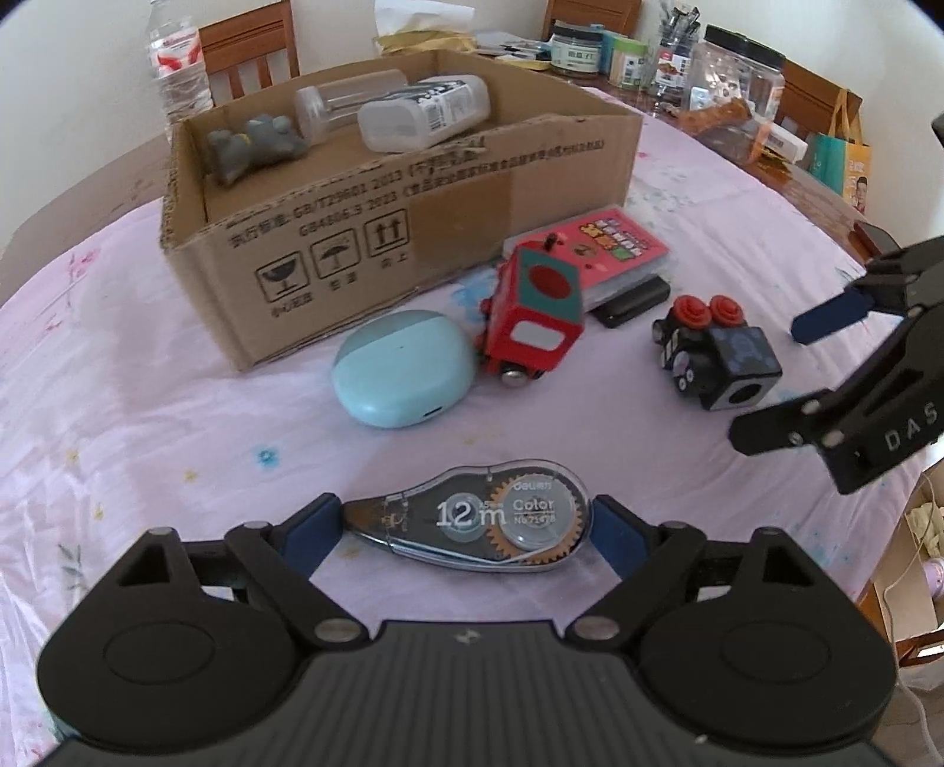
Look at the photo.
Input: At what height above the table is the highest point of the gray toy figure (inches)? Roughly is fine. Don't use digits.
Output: Two inches
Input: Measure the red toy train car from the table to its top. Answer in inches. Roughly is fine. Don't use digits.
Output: Two inches
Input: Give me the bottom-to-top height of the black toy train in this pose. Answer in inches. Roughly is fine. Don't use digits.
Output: One inch
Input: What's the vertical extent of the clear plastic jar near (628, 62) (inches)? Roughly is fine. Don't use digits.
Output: Three inches
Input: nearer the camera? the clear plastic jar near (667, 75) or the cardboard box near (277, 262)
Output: The cardboard box
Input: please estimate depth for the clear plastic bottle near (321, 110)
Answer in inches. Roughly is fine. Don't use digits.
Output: Eleven inches
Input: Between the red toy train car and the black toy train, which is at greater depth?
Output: The black toy train
